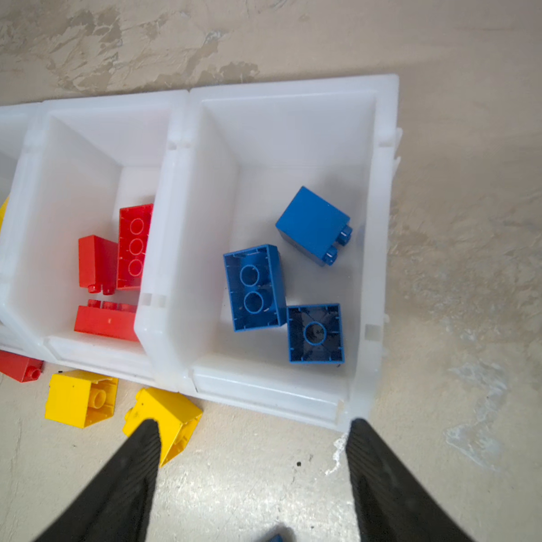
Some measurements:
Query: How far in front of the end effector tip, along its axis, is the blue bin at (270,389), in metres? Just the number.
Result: 0.070
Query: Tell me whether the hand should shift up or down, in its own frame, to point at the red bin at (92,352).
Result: down
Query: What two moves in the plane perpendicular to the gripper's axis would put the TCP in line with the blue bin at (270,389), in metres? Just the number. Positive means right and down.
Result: (0.009, 0.053)
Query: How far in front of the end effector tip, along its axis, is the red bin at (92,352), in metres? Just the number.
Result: 0.110
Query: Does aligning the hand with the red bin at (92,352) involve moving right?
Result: No.
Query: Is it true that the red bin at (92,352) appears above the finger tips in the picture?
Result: Yes.
